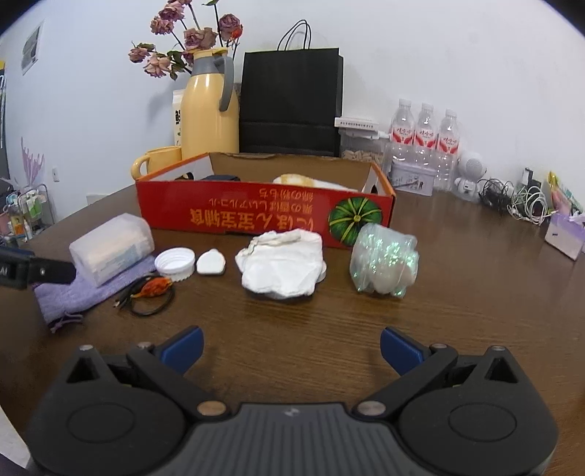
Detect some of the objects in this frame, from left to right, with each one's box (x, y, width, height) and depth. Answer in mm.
- small white plastic object: [69, 213, 85, 74]; 233 mm
- black cable: [114, 273, 61, 44]; 212 mm
- yellow mug: [131, 146, 51, 34]; 547 mm
- red cardboard box: [136, 153, 259, 95]; 300 mm
- small white plastic object: [155, 248, 41, 34]; 243 mm
- yellow thermos jug: [181, 48, 58, 112]; 491 mm
- small white plastic object: [196, 249, 30, 26]; 255 mm
- white cloth: [235, 229, 91, 70]; 242 mm
- black paper bag: [239, 48, 104, 108]; 573 mm
- clear plastic container: [339, 128, 50, 39]; 572 mm
- iridescent plastic bag: [350, 223, 69, 75]; 209 mm
- clear plastic bottle: [389, 99, 26, 62]; 586 mm
- small white plastic object: [390, 159, 46, 37]; 557 mm
- clear plastic bottle: [414, 103, 23, 65]; 572 mm
- clear plastic bottle: [434, 109, 26, 82]; 551 mm
- black cable: [478, 178, 35, 37]; 553 mm

